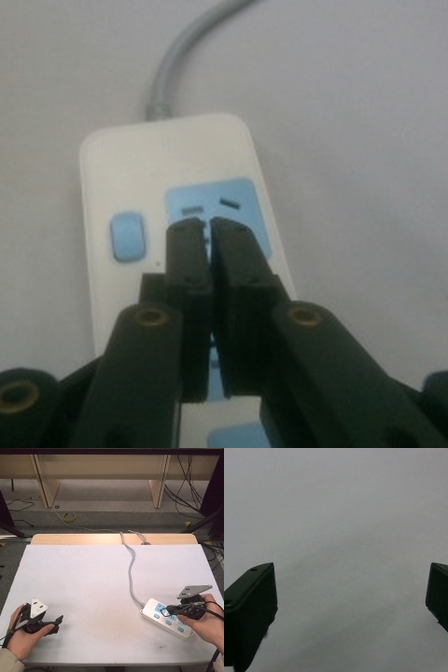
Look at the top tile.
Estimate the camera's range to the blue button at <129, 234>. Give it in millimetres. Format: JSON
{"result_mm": 145}

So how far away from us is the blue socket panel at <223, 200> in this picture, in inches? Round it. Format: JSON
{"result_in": 6}

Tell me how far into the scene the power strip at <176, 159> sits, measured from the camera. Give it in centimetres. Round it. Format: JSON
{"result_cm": 16}

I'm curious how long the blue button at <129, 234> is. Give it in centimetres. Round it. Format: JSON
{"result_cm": 2}

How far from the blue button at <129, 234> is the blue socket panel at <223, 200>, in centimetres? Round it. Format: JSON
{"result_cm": 4}

